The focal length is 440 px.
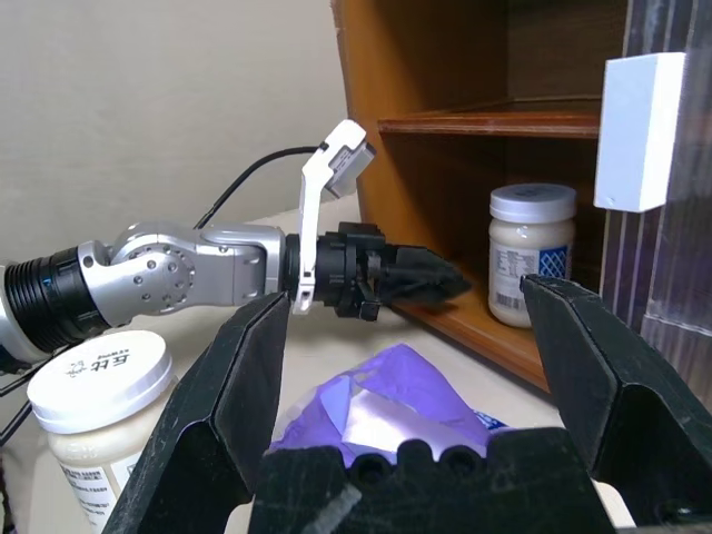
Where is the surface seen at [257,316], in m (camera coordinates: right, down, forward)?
(-0.020, 0.011, 0.093)

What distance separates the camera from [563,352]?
8.6 cm

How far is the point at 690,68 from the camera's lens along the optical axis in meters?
0.162

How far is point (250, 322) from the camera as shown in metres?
0.090

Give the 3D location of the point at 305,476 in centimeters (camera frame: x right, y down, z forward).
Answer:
(-0.6, 2.9, 5.9)

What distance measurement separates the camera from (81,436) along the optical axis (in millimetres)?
169

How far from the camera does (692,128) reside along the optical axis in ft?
0.553

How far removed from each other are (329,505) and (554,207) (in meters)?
0.275

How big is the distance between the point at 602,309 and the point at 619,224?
0.465 feet

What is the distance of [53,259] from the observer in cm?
25.1

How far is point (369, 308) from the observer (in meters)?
0.289

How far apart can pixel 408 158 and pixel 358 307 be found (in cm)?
14.8

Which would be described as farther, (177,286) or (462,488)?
(177,286)

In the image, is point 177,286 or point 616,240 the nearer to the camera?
point 616,240

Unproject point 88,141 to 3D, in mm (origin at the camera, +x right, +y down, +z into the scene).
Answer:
(-544, -253, 898)

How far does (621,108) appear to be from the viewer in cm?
16.6

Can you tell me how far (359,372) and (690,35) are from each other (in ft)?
0.619

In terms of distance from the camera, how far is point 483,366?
0.963 feet

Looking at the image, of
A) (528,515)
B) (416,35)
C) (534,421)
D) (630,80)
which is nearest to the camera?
(528,515)

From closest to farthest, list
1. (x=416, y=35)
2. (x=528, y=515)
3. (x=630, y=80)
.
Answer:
(x=528, y=515), (x=630, y=80), (x=416, y=35)

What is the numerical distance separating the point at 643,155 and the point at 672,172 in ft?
0.073

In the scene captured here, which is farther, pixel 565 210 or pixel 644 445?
pixel 565 210

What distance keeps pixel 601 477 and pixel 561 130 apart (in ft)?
0.683
